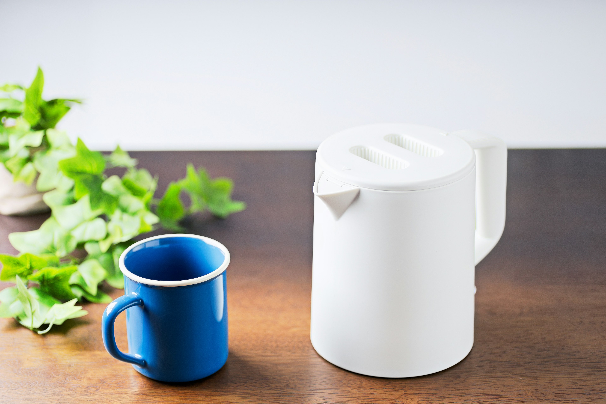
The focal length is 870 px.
Prompt: What depth would a depth sensor at the camera report for the blue enamel mug at pixel (173, 307), in inches? A rough figure will do.
Response: The camera's distance to the blue enamel mug at pixel (173, 307) comes out to 25 in.

Prompt: The kettle handle at pixel (488, 188) less wide than 0.5 in?
Response: Nope.

Prompt: Would you mind estimating how wide the blue enamel mug at pixel (173, 307) is, in inches? A rough figure will do.
Response: To grasp the blue enamel mug at pixel (173, 307), the gripper must open about 4 in.

Prompt: I'd like the distance from the camera to the white electric kettle at pixel (402, 245). I need it in inches. A rough figure will do.
Response: Looking through the camera, the white electric kettle at pixel (402, 245) is about 25 in away.

Prompt: Please estimate how far the blue enamel mug at pixel (173, 307) lies from the kettle handle at pixel (488, 188). I need it in inches. A rough figure will do.
Response: Measured point to point, the blue enamel mug at pixel (173, 307) and the kettle handle at pixel (488, 188) are 11 in apart.

Prompt: I'm curious how long the white rim of mug at pixel (175, 283) is. I need it in inches. A rough figure will do.
Response: Measured along its longest side, the white rim of mug at pixel (175, 283) is about 3 in.

Prompt: depth from camera for the kettle handle at pixel (488, 188)
I need it in inches. A rough figure will do.
Response: The depth of the kettle handle at pixel (488, 188) is 28 in.

